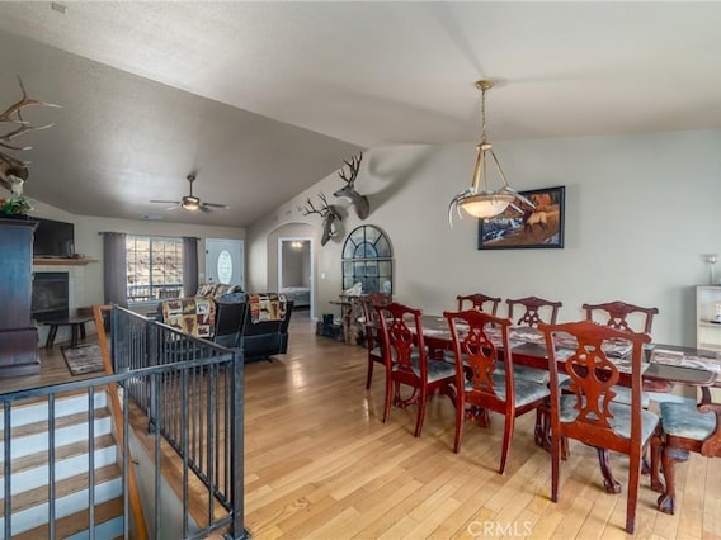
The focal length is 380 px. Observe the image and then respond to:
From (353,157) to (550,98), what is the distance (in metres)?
3.97

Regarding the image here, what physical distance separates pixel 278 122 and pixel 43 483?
185 inches

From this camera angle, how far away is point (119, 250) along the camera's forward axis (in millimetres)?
7609

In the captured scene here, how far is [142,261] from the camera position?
8.31m

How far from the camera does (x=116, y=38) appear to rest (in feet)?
9.30

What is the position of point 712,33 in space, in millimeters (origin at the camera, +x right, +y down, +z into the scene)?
(1874, -1262, 2059)

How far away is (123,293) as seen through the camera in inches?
300

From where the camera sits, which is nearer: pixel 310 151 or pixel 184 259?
pixel 310 151

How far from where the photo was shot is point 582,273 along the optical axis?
437cm

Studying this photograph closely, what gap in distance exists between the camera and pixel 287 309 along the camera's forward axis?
5.05m

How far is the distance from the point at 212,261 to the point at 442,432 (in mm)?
7867

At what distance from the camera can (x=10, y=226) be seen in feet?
12.5

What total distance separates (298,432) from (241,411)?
4.42ft

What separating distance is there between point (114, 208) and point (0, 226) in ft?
12.2

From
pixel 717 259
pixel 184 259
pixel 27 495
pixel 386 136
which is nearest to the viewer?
pixel 27 495

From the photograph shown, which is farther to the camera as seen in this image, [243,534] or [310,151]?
[310,151]

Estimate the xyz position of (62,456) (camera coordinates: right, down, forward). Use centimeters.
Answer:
(-252, 158, 314)

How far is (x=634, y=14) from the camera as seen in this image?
1952mm

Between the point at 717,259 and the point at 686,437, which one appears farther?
the point at 717,259

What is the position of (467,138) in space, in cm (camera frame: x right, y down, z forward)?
(138, -170, 493)

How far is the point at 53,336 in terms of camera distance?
5.70 m

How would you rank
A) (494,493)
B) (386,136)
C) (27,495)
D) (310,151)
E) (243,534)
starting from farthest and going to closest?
(310,151) > (386,136) > (27,495) > (494,493) > (243,534)

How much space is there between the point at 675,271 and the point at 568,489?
271 centimetres
